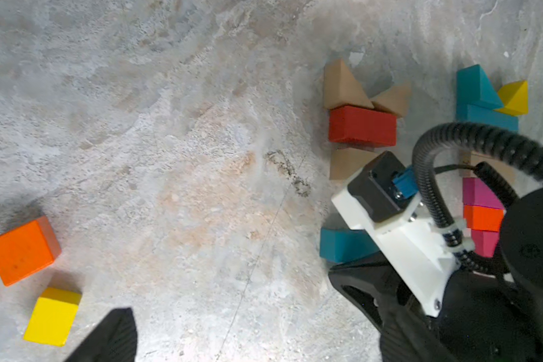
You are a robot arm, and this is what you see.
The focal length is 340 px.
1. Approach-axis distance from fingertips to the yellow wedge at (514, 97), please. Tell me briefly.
Still 31.3 cm.
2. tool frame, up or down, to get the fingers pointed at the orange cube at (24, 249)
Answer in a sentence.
In the gripper's frame, the vertical direction toward the orange cube at (24, 249) is down.
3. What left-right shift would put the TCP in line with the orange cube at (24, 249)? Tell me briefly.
Around 14.6 cm to the left.
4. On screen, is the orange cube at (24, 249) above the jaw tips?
Yes.
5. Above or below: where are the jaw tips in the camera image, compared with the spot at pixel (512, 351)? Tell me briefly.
In the camera image, the jaw tips are above the spot at pixel (512, 351).
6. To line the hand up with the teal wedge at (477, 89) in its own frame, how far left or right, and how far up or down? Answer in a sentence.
Aligning the claw with the teal wedge at (477, 89) in the end effector's frame takes 25.2 cm to the right and 4.4 cm down.
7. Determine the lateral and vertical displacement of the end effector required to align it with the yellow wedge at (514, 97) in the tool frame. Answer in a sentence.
To line the gripper up with the yellow wedge at (514, 97) in its own frame, it should move 30.8 cm to the right and 5.9 cm down.
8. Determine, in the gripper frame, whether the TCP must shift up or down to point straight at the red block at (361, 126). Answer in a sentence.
For pointing at the red block at (361, 126), the required vertical shift in the gripper's frame is down.
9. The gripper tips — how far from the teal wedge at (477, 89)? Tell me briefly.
Close to 39.4 cm.
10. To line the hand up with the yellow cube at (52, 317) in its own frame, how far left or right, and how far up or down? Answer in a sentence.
To center the yellow cube at (52, 317) on the tool axis, the gripper moves 13.1 cm to the left and 11.1 cm down.
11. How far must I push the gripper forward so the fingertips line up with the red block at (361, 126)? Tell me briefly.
22.2 cm in the pointing direction.
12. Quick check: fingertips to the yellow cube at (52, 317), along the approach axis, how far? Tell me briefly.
Approx. 8.2 cm.
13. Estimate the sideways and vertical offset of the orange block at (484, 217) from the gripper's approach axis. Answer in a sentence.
It's 25.8 cm to the right and 16.4 cm down in the gripper's frame.
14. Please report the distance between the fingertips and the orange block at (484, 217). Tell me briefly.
Close to 38.7 cm.
